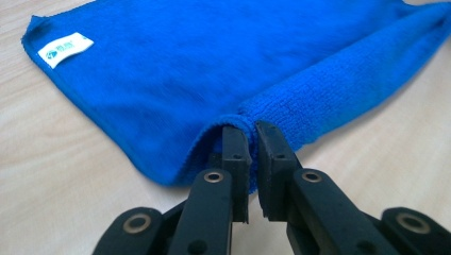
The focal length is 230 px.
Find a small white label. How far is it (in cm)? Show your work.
Position in the image: (73, 44)
Opposite edges: (44, 59), (84, 36)
Span in pixels = sqrt((84 - 44)^2 + (59 - 36)^2) = 46 px
Real span ≈ 3.4 cm
Depth = focal length * real span / span in pixels = 230 * 3.4 / 46 = 17.0 cm
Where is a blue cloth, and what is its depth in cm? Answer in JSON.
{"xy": [193, 66], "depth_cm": 17.2}
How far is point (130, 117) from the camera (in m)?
0.15
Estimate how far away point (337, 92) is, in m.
0.15
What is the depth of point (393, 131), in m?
0.16
